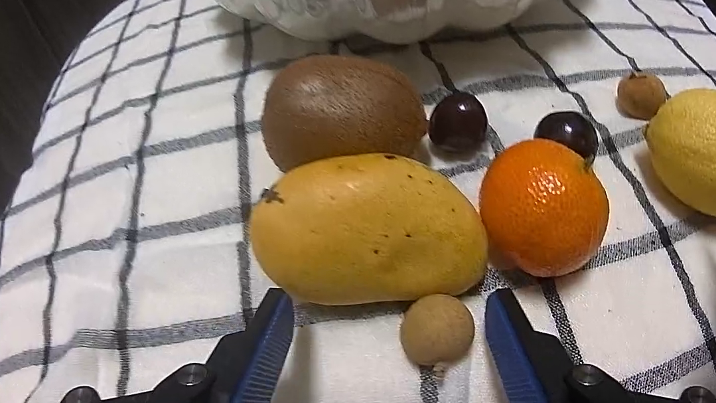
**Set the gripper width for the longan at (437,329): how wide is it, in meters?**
0.023 meters

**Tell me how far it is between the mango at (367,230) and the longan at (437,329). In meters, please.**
0.036 meters

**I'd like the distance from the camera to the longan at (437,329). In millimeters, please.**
116 millimeters

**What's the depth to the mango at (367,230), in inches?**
4.7 inches

